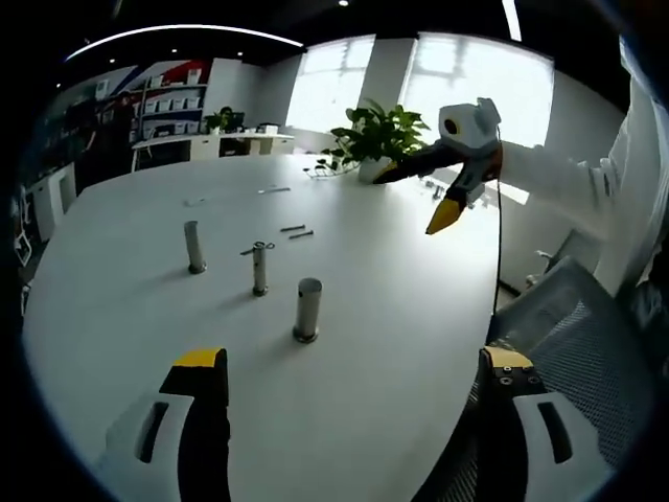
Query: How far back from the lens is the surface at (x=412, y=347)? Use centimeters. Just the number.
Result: 22.1
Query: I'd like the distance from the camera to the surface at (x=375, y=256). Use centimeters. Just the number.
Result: 37.1
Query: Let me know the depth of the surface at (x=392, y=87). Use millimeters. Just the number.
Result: 2150
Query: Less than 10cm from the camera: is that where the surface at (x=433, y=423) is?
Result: No.
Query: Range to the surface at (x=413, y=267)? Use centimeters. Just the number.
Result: 37.0
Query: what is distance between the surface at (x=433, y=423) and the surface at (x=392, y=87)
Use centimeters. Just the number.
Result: 305.2
